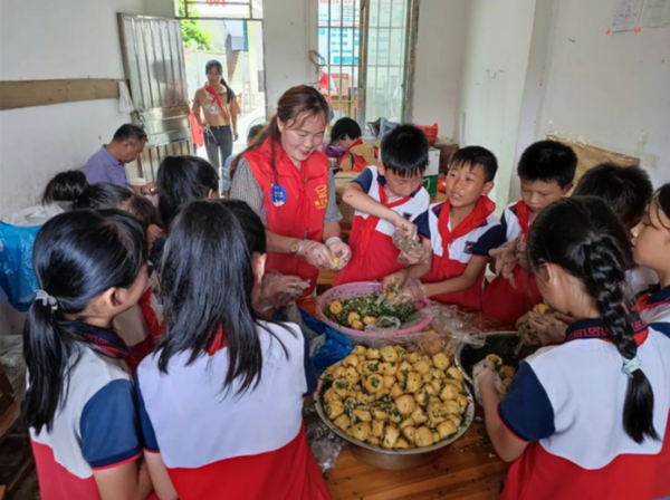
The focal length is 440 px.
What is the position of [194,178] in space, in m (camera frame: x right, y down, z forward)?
(-0.59, -0.30, 1.86)

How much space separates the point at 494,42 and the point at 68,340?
17.3ft

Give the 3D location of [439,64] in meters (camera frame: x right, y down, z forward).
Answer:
(1.49, -2.65, 6.26)

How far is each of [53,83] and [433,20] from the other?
15.4 ft

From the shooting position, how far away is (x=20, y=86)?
3.35 metres

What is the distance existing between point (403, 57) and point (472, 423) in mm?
5971

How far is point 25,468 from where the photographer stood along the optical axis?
77.0 inches

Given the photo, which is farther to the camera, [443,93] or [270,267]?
[443,93]

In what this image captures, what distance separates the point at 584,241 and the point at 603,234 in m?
0.04

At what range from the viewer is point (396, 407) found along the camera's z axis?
48.6 inches

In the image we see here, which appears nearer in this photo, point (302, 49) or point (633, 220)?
point (633, 220)

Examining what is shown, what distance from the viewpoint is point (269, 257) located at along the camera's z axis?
1.95m

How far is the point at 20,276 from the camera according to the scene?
242cm

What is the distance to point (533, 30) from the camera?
3775mm

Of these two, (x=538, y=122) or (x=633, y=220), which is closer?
(x=633, y=220)

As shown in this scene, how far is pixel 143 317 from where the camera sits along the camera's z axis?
1523 millimetres

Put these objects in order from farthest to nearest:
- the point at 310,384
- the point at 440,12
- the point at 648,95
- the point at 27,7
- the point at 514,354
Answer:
the point at 440,12 > the point at 27,7 > the point at 648,95 > the point at 514,354 > the point at 310,384

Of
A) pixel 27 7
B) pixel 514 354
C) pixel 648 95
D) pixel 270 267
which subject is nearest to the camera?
pixel 514 354

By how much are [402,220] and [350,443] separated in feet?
3.35

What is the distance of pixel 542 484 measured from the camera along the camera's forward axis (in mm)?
1008

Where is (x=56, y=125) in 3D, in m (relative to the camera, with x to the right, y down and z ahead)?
(-2.46, -1.10, 3.88)

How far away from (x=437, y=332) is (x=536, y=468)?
63 centimetres

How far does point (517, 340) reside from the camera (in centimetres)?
153
